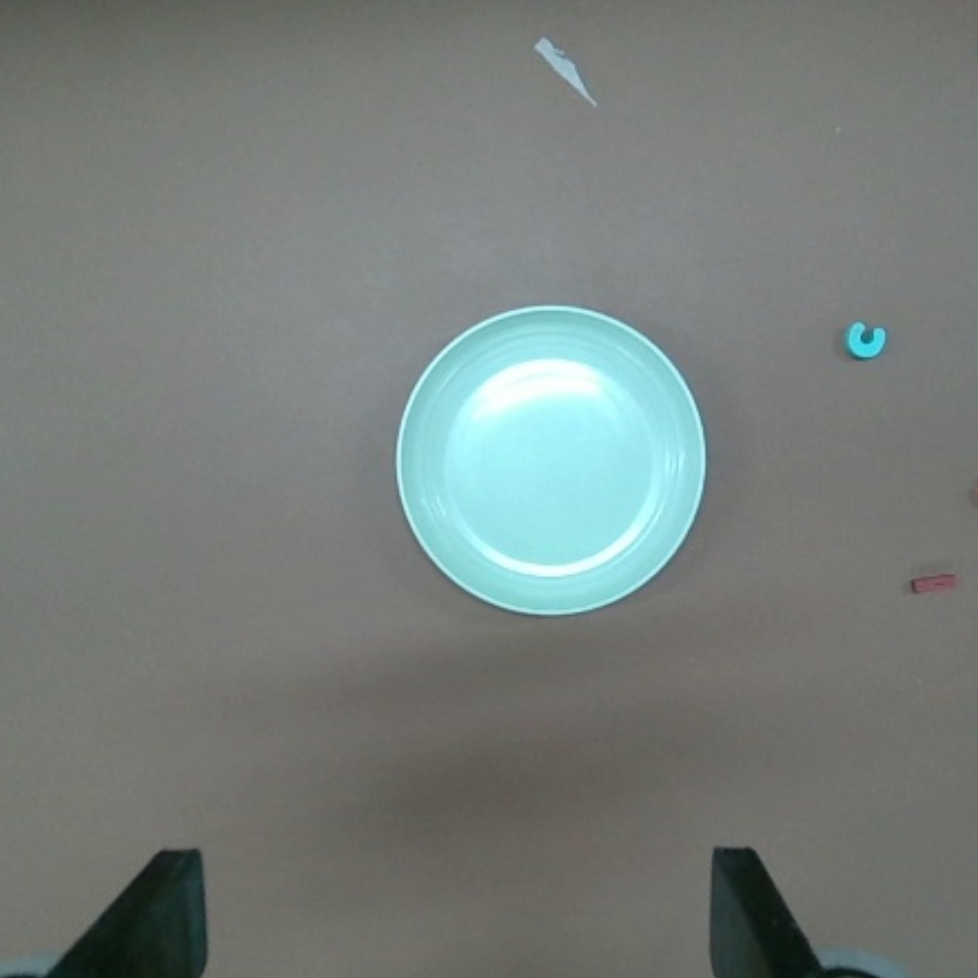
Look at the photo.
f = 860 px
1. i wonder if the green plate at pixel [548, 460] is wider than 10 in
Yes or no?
no
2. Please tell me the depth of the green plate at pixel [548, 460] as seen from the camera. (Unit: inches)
22.3
